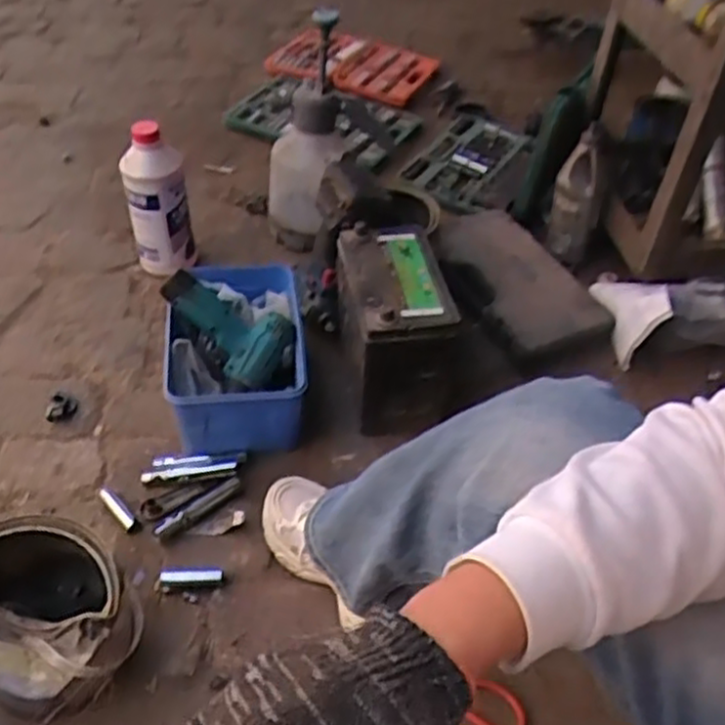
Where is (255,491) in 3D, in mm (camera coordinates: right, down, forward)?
(-136, 165, 942)

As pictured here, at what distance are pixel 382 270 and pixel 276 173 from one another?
0.852ft

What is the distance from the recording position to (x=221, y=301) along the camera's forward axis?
986 millimetres

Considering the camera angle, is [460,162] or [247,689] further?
[460,162]

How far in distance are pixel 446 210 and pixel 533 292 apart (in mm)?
250

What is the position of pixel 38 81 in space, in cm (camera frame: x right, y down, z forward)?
(-58.0, -50.3, 132.6)

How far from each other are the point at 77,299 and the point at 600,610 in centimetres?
92.5

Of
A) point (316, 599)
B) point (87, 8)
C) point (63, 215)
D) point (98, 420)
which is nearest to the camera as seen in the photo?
point (316, 599)

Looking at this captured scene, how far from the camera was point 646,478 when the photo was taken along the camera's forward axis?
377mm

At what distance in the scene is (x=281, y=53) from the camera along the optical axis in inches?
54.76

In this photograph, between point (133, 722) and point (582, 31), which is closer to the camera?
point (133, 722)

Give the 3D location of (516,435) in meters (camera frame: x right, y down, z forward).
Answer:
(0.097, 0.046, 0.466)

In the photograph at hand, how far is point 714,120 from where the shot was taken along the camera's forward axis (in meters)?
1.549

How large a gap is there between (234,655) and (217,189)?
786mm

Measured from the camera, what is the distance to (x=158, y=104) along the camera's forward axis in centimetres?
133.5

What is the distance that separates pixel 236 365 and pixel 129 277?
276 millimetres

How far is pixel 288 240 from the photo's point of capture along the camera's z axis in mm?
1210

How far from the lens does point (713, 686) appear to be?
0.431 m

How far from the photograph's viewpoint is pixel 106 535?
2.911ft

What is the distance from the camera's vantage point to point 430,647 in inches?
12.19

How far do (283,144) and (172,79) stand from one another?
41.0 centimetres

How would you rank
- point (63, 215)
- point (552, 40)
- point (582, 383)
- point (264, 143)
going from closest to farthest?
1. point (582, 383)
2. point (63, 215)
3. point (264, 143)
4. point (552, 40)

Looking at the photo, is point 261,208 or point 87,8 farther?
point 87,8
